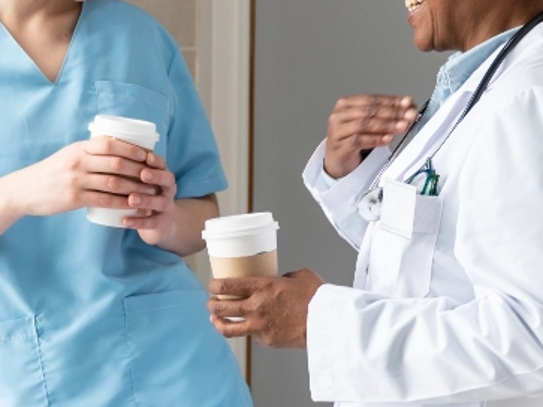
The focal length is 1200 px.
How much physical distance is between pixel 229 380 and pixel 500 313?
56cm

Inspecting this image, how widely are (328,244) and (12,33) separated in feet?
2.60

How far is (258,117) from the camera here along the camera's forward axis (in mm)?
2223

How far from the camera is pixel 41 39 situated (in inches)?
61.1

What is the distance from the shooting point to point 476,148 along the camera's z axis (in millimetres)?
1188

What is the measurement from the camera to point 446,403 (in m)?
1.21

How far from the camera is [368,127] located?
58.8 inches

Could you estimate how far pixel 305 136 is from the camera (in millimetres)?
2173

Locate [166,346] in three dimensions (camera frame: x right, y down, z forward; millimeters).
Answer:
(-131, 181, 1556)

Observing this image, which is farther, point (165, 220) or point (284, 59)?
point (284, 59)

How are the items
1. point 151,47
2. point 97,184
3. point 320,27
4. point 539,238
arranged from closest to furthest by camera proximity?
point 539,238
point 97,184
point 151,47
point 320,27

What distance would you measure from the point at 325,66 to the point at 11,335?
2.83 ft

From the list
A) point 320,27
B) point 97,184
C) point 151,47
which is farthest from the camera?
point 320,27

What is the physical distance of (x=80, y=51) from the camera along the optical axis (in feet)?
5.06

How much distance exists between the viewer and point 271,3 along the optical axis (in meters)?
2.19

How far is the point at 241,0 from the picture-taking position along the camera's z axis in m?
2.19

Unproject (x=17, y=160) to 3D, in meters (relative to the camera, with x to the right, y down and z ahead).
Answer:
(-0.31, -0.05, 1.51)

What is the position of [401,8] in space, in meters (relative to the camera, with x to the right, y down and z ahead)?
(0.22, -0.34, 2.04)

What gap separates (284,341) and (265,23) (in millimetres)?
1055

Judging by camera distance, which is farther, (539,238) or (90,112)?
(90,112)

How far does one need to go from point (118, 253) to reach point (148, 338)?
114mm

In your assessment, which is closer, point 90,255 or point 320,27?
point 90,255

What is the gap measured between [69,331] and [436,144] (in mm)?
513
